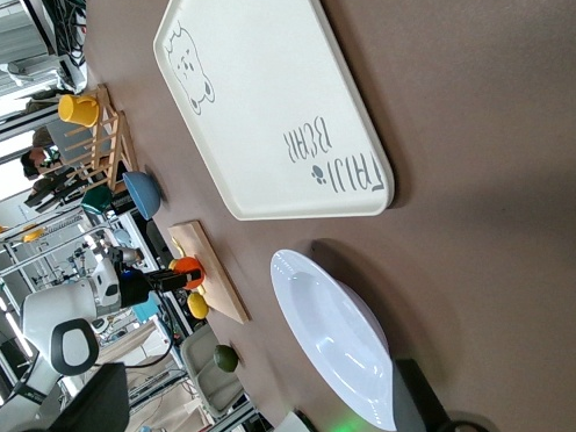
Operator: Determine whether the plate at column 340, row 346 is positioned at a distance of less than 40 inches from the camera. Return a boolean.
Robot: true
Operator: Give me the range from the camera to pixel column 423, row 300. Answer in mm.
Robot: 367 millimetres
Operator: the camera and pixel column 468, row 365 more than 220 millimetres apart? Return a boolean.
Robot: true
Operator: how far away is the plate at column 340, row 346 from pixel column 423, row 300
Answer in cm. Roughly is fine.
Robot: 20 centimetres
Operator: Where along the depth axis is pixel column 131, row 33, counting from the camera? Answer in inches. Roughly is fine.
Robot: 28 inches
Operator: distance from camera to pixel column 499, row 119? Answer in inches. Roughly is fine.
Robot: 9 inches
